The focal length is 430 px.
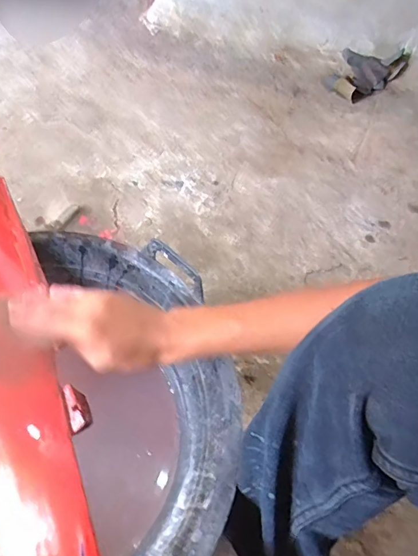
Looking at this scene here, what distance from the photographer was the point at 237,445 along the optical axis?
0.470 m

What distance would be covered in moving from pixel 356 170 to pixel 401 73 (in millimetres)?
576

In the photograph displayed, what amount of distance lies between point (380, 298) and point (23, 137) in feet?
3.378

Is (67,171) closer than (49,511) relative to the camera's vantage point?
No

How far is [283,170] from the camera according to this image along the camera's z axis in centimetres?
104.6

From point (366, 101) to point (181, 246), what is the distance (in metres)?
0.787

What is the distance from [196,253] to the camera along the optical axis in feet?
2.847

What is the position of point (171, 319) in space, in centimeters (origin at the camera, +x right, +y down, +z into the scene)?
(-3.8, 4.1, 43.9)

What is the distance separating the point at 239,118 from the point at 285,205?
31.4 cm

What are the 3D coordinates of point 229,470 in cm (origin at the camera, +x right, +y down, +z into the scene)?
(2.0, 19.8, 45.9)

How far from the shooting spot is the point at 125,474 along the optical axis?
566 millimetres

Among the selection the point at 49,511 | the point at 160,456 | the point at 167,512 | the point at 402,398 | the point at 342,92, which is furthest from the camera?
the point at 342,92

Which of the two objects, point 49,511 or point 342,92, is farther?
point 342,92

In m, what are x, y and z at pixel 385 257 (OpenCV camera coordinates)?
(0.375, -0.046, 0.929)

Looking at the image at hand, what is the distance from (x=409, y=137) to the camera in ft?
3.804

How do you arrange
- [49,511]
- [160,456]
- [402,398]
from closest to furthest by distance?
[402,398] → [49,511] → [160,456]

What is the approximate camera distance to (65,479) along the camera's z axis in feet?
1.261

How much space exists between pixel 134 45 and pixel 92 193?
65.8 centimetres

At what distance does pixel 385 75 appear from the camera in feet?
4.350

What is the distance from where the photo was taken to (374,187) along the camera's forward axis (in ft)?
3.406

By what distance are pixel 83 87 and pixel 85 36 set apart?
27.3 cm

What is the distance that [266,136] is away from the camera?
42.68 inches

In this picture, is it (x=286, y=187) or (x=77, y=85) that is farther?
(x=77, y=85)
